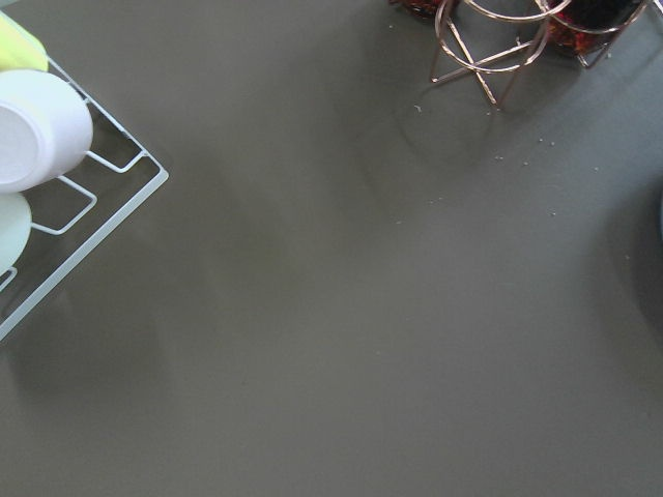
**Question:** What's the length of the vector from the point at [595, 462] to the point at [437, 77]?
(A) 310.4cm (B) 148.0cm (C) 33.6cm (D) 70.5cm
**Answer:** (C)

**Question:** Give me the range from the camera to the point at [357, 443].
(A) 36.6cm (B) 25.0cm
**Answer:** (A)

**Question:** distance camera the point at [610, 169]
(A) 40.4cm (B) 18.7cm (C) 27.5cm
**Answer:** (A)

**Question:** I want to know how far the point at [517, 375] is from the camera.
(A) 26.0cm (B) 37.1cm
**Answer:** (B)

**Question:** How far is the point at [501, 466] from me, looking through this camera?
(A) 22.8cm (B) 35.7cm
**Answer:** (B)

